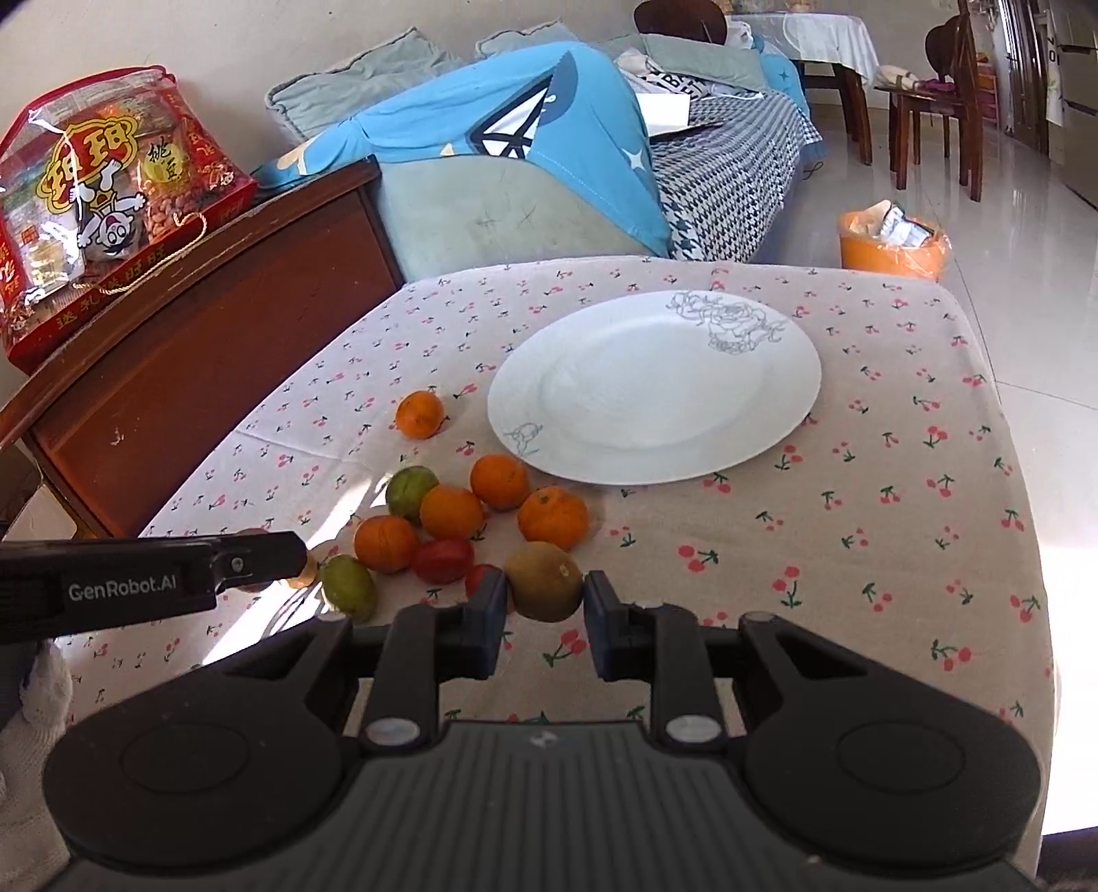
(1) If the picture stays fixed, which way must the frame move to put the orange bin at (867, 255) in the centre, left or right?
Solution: right
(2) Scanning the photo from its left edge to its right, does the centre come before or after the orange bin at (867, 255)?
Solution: before
